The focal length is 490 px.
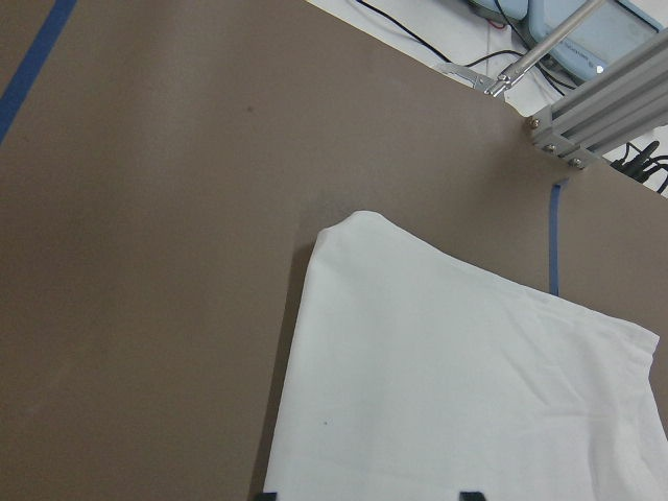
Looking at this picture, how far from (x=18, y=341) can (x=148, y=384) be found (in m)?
0.063

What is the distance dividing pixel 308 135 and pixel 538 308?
0.224 meters

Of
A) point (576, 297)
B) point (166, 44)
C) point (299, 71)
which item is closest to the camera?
point (166, 44)

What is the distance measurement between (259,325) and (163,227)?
7.8 cm

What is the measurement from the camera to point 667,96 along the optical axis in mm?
364

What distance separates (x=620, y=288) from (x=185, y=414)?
1.281 ft

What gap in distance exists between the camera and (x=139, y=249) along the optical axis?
0.264 metres

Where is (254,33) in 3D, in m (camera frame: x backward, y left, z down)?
(-0.342, 0.057, -0.155)

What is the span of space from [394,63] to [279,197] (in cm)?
16.9

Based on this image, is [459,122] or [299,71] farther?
[459,122]

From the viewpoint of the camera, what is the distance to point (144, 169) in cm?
27.8

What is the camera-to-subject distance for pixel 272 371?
276mm

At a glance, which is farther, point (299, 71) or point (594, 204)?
point (594, 204)

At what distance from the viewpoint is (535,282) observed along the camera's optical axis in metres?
0.394

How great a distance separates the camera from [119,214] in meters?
0.264

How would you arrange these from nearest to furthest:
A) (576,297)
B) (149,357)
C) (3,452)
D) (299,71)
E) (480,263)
(3,452) < (149,357) < (299,71) < (480,263) < (576,297)

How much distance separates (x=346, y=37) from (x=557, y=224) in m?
0.241

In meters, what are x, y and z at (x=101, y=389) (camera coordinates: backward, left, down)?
(-0.236, 0.113, 0.066)

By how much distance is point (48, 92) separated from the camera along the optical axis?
267 mm

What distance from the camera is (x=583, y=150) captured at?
434mm

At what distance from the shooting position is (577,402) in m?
0.374

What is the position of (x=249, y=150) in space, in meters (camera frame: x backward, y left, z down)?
(-0.313, 0.054, -0.066)
